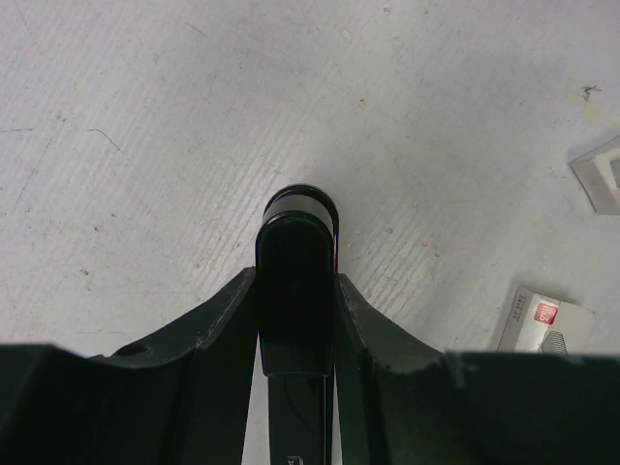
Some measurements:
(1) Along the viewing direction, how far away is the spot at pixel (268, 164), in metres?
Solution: I'd estimate 0.185 m.
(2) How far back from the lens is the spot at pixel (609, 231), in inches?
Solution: Estimated at 7.2 in.
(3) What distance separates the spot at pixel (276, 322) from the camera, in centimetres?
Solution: 13.7 cm or so.
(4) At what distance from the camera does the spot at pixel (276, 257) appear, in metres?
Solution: Somewhere near 0.131 m.
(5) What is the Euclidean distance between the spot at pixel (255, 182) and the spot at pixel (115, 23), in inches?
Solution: My estimate is 3.9 in.
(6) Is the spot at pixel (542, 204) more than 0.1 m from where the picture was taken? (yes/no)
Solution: yes
